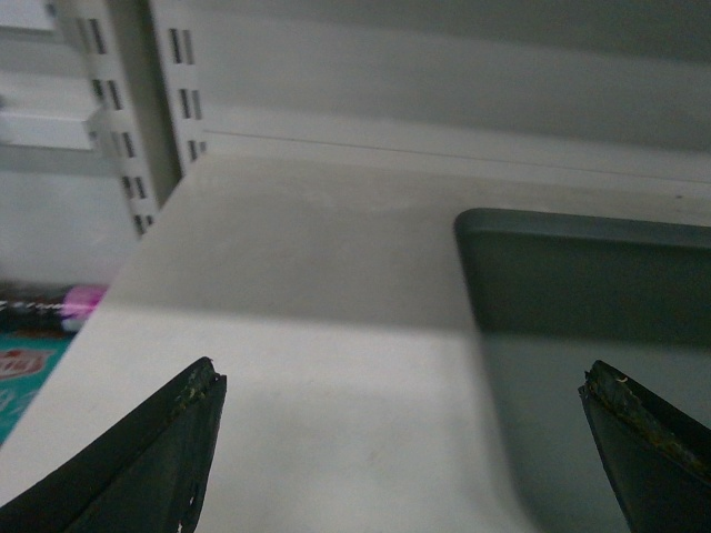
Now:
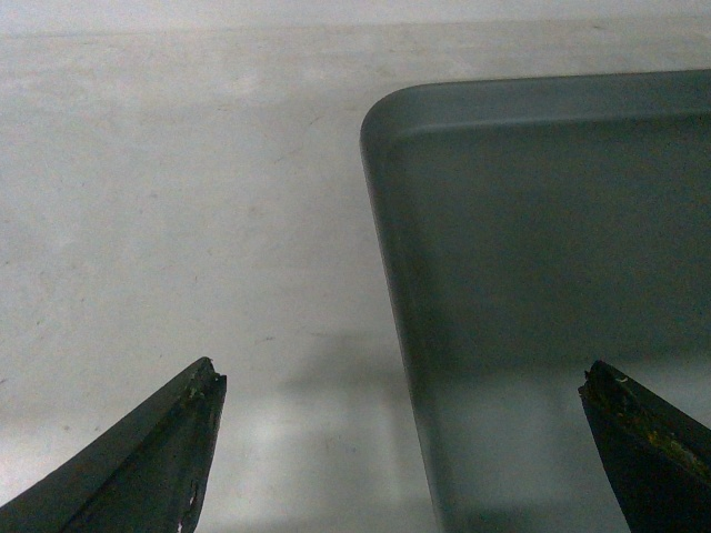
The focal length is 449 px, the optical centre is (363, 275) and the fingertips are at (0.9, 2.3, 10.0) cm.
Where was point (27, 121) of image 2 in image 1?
[279, 199]
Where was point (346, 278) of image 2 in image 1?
[439, 287]
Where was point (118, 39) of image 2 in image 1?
[319, 166]
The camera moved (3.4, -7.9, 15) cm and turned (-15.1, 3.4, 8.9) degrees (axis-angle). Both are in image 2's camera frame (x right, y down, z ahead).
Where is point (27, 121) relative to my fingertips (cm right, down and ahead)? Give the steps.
Match in image 1: (279, 199)
Lens distortion: small
With the camera's turn undone = (279, 199) rotated by (15.1, -3.4, -8.9) degrees = (221, 85)
Disparity in x = 221 - 27 = 194 px
Pixels from centre = 221 - 363 = -142 px
Depth = (focal length * move right - pixels from centre * move ahead) / disparity = (449 * 3.4 - (-142) * 15) / 194 = (1526.6 - (-2130)) / 194 = 3656.6 / 194 = 18.8 cm
Right of the camera = (x - centre x) * depth / focal length = (27 - 363) * 18.8 / 449 = -14.1 cm
Down from the camera = (y - centre y) * depth / focal length = (121 - 275) * 18.8 / 449 = -6.4 cm
From the fingertips = (right, down, depth) - fingertips = (-14.1, -6.4, 18.8) - (0.9, 2.3, 10.0) = (-15.0, -8.7, 8.8) cm
Between the fingers? no
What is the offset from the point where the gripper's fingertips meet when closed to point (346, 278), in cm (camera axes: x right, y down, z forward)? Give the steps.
Match in image 1: (439, 287)
Lens distortion: small
With the camera's turn undone = (439, 287) rotated by (15.1, -3.4, -8.9) degrees = (405, 157)
Disparity in y = 157 - 278 = -121 px
Pixels from centre = 157 - 275 = -118 px
Depth = (focal length * move down - pixels from centre * move ahead) / disparity = (449 * (-7.9) - (-118) * 15) / (-121) = (-3547.1 - (-1770)) / (-121) = -1777.1 / (-121) = 14.7 cm
Right of the camera = (x - centre x) * depth / focal length = (346 - 363) * 14.7 / 449 = -0.6 cm
Down from the camera = (y - centre y) * depth / focal length = (278 - 275) * 14.7 / 449 = 0.1 cm
From the fingertips = (right, down, depth) - fingertips = (-0.6, 0.1, 14.7) - (0.9, 2.3, 10.0) = (-1.5, -2.2, 4.7) cm
Between the fingers? no
